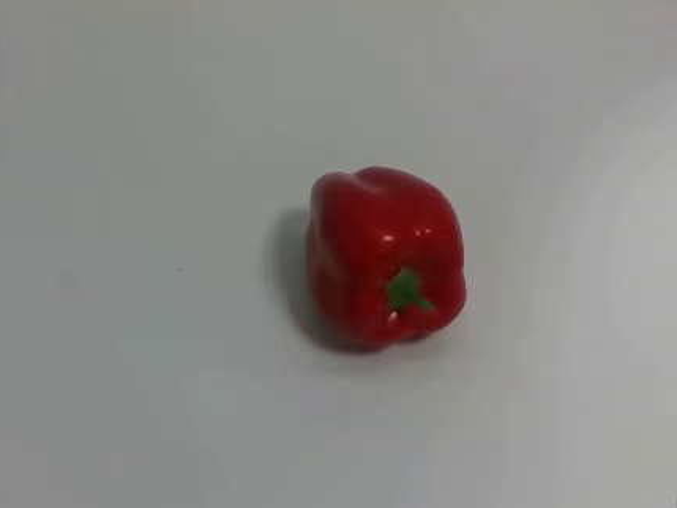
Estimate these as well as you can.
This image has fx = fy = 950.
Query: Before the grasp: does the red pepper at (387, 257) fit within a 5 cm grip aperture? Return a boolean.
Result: false
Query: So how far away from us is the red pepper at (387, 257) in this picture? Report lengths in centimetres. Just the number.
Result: 42.0
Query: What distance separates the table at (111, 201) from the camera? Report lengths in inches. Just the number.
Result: 20.1
